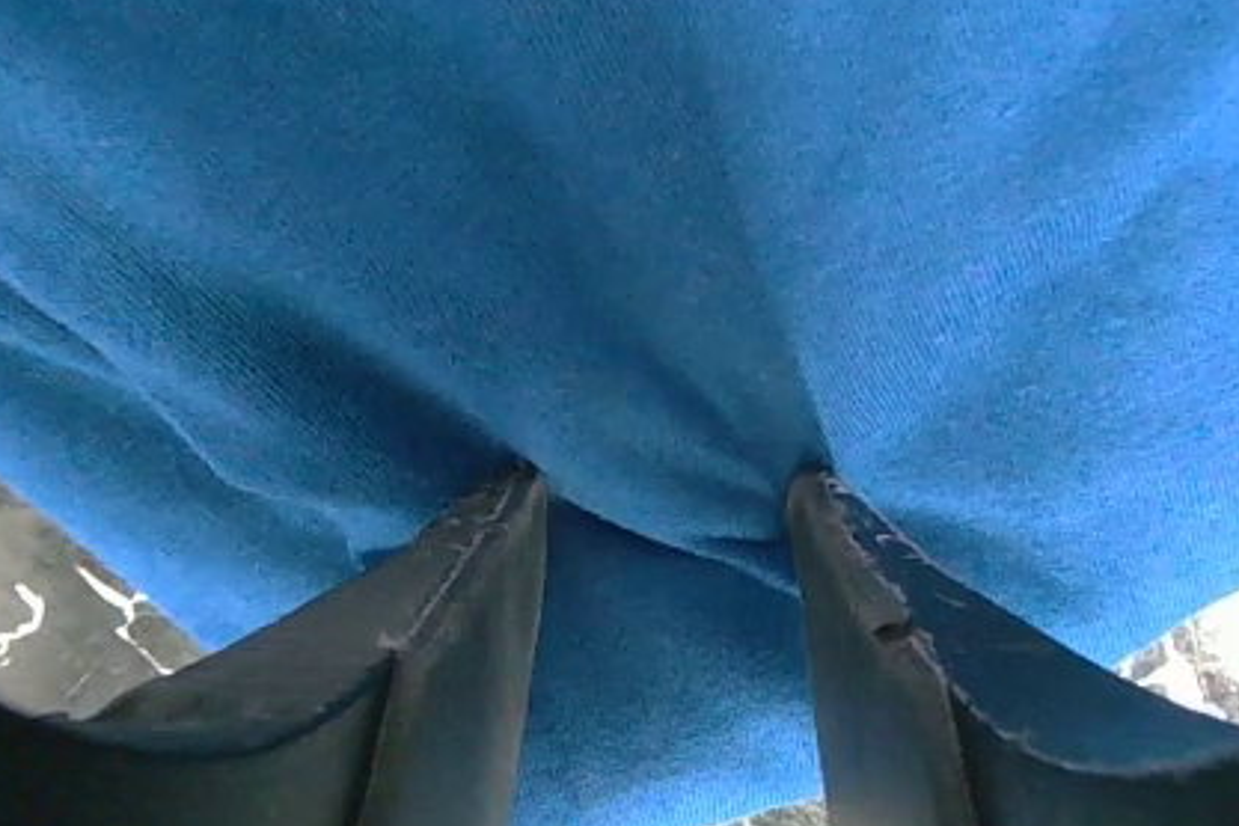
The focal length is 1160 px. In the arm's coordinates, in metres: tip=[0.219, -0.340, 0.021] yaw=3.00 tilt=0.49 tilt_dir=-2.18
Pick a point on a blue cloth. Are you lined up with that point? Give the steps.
Blue cloth: pixel (1026, 81)
Where the gripper would land: (664, 502)
Error right in the image ≈ 0.038 m
Error up in the image ≈ 0.055 m
Image right, in the arm's axes = (cos(yaw), sin(yaw)) = (cos(3.00), sin(3.00)) = (-0.990, 0.141)
Image up, in the arm's axes = (-sin(yaw), cos(yaw)) = (-0.141, -0.990)
Move = error right · image right + error up · image up = 0.038 · (-0.990, 0.141) + 0.055 · (-0.141, -0.990) = (-0.045, -0.049) m
New position = tip + move = (0.219, -0.340) + (-0.045, -0.049) = (0.174, -0.389) m
Length of the move = √((-0.045)² + (-0.049)²) = 0.067 m
Lined up (within 0.02 m)? 0.067 ≥ 0.02, so no
